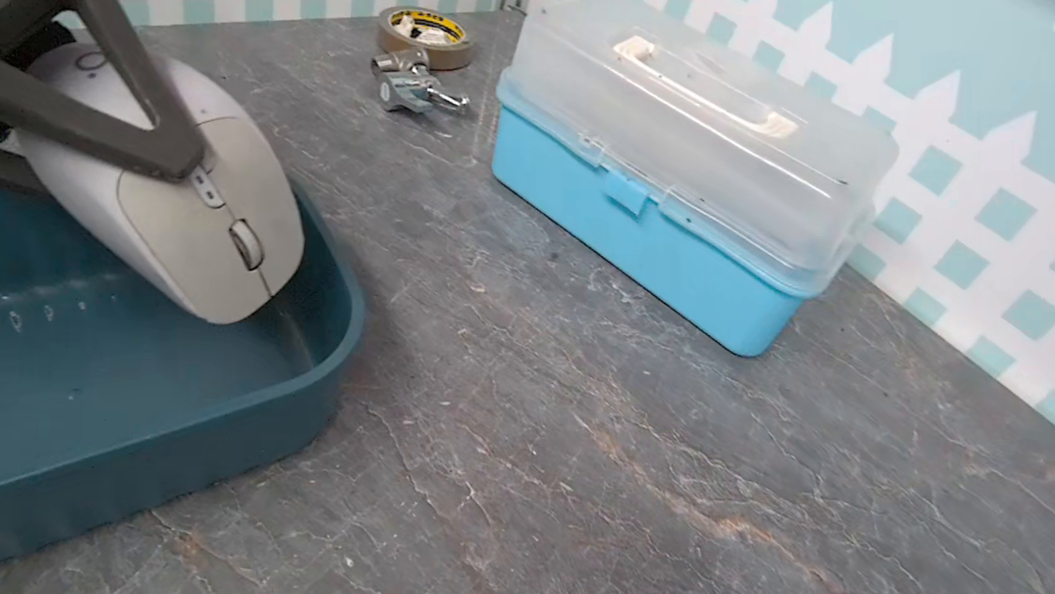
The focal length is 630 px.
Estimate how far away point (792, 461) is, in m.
0.38
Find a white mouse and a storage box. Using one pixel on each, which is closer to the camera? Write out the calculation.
White mouse: pixel (208, 236), depth ~ 22.6 cm
Storage box: pixel (702, 169), depth ~ 39.6 cm
Comparison: 22.6 < 39.6
Closer: white mouse
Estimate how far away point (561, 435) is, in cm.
35.3
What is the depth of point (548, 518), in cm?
31.5
